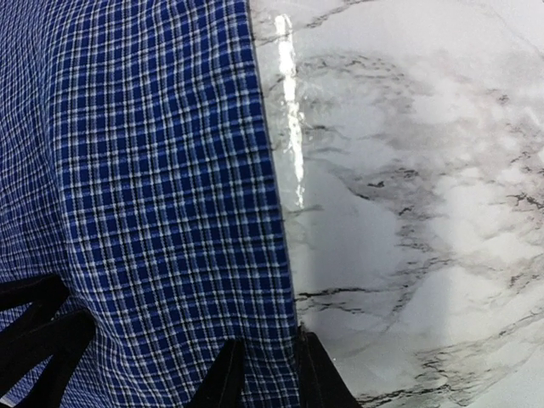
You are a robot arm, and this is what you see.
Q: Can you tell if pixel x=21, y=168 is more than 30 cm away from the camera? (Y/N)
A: N
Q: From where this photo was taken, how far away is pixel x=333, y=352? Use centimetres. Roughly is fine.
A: 9 cm
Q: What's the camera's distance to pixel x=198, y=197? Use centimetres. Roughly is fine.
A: 9 cm
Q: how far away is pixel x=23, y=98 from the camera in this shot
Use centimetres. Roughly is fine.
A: 11 cm
